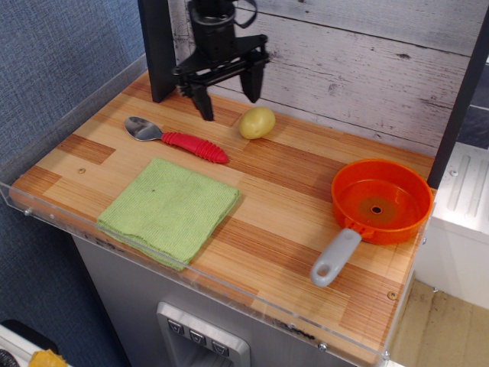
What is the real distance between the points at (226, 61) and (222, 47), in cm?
1.5
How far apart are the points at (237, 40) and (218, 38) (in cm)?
4.4
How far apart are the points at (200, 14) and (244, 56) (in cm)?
7.9
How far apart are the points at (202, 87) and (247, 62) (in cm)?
5.8
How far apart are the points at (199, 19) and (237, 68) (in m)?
0.071
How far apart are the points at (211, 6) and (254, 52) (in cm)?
7.9
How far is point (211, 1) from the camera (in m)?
0.405
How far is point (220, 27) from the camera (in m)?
0.425
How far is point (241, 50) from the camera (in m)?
0.459
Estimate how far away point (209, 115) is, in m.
0.486
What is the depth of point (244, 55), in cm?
48.4
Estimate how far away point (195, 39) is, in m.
0.466
